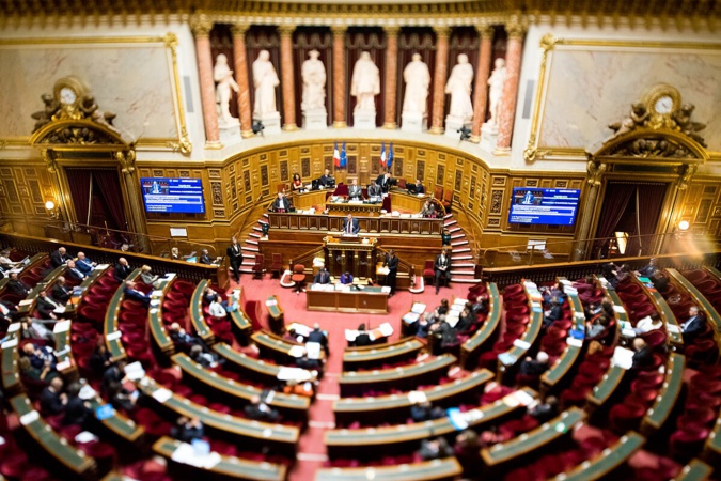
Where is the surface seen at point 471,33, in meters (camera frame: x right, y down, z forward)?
(4.17, -7.75, 18.62)

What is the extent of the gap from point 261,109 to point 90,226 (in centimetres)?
753

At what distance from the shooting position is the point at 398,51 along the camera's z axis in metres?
19.9

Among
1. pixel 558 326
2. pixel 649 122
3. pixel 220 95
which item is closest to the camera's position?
pixel 558 326

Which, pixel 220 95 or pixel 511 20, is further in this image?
pixel 220 95

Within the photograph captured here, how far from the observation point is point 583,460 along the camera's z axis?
324 inches

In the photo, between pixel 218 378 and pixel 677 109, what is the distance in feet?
47.8

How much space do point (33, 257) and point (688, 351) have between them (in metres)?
18.1

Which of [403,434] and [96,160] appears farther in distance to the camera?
[96,160]

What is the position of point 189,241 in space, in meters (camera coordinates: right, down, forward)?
(-6.04, 0.02, 17.55)

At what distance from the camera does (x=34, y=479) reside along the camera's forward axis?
7672mm

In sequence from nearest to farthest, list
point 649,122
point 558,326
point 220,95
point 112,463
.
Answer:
point 112,463
point 558,326
point 649,122
point 220,95

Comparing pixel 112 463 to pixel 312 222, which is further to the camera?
pixel 312 222

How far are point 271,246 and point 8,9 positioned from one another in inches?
419

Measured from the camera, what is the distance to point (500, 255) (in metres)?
16.8

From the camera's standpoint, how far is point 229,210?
57.1 feet

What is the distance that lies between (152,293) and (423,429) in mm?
8473

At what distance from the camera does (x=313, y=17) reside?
18531mm

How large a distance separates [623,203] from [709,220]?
9.33 ft

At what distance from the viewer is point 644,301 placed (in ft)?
42.7

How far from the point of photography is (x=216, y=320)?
12766 millimetres

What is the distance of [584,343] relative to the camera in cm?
1166

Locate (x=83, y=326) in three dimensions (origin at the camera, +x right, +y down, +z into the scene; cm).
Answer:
(-669, 208, 1202)
